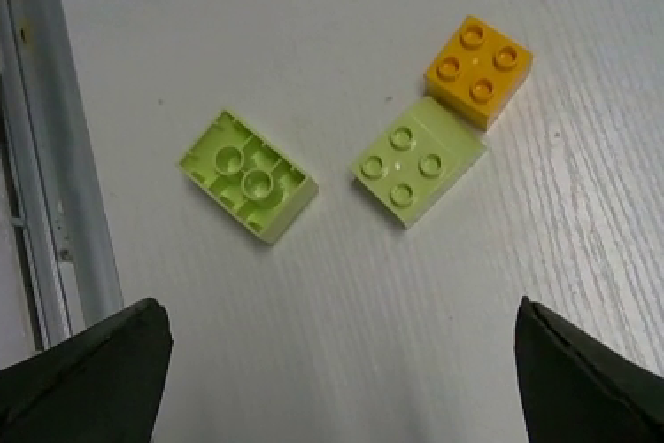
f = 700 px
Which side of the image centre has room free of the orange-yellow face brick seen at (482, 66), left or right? left
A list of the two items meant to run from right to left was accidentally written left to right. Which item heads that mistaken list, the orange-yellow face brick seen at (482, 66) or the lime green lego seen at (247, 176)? the lime green lego
